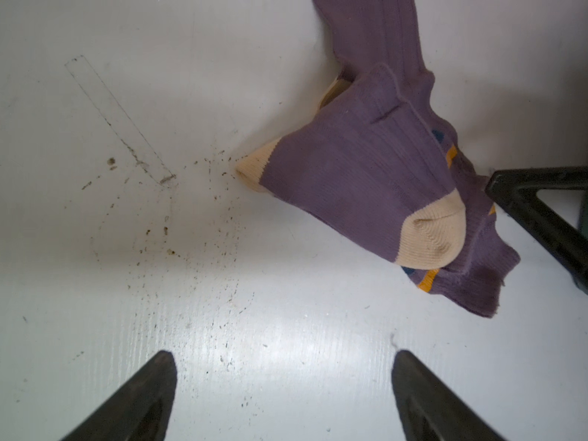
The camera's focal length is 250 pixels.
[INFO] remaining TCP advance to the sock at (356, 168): 4 in
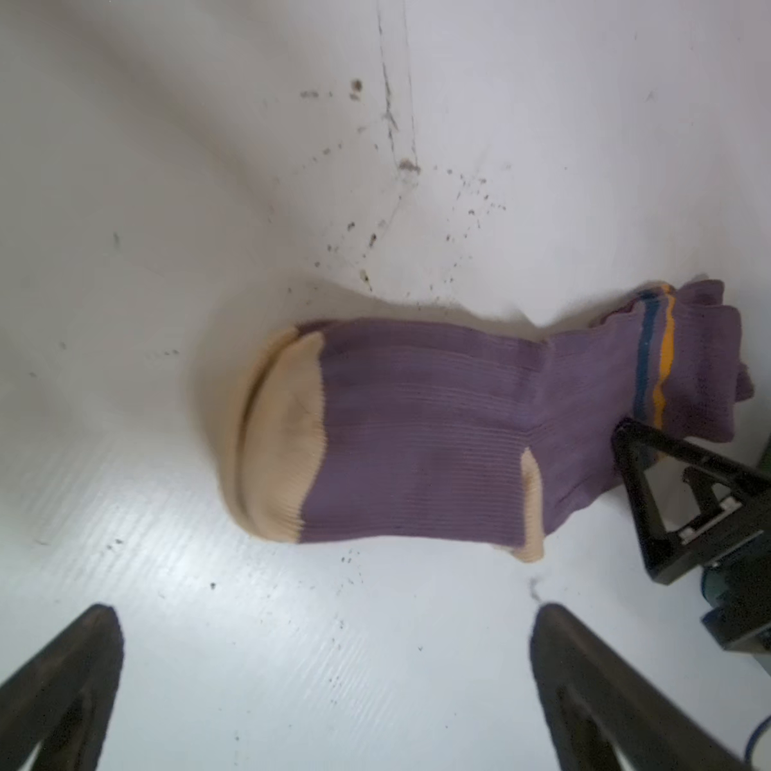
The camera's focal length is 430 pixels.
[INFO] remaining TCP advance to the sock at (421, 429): 4 in
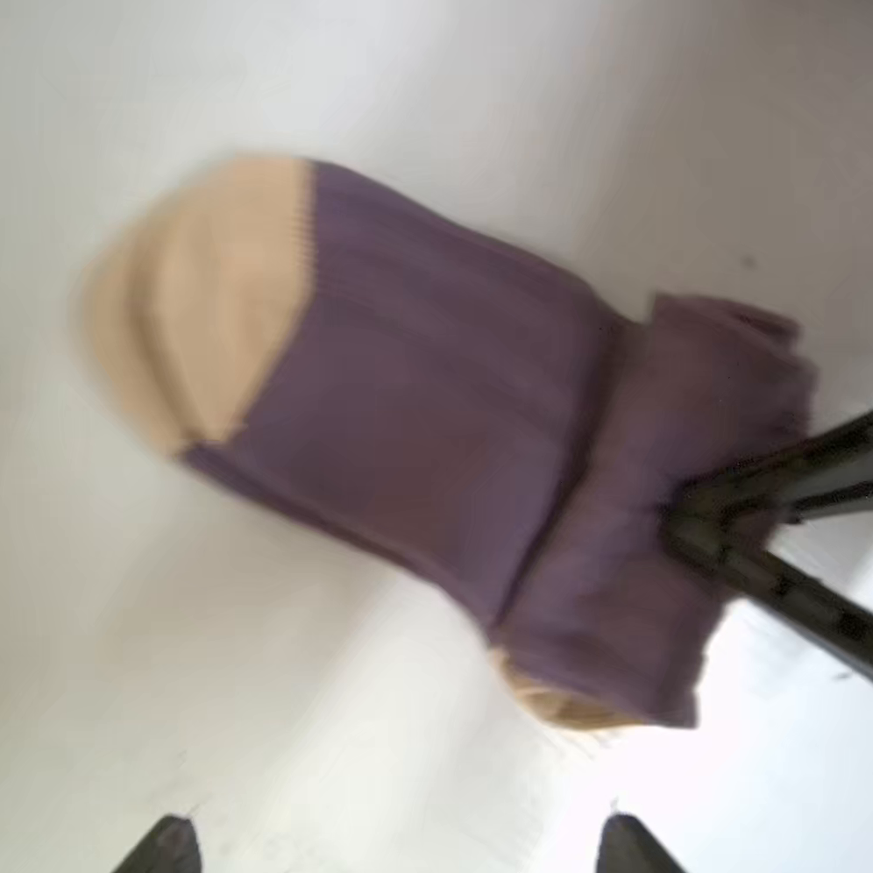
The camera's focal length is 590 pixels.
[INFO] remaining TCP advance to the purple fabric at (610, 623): 3 in
